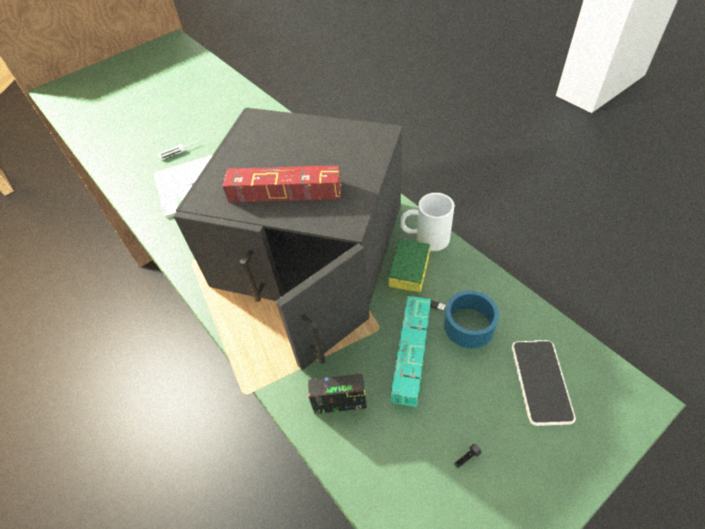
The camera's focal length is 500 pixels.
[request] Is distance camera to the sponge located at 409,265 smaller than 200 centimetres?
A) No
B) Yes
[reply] B
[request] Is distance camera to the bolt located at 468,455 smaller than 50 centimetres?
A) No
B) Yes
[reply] A
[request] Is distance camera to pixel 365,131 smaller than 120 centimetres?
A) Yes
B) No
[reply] A
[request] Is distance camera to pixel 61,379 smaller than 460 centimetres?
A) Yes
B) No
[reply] A
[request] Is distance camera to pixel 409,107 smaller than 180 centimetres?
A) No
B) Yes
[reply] A
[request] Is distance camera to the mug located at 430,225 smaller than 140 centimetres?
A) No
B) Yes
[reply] B
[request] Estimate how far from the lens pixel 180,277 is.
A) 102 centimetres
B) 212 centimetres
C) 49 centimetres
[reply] A
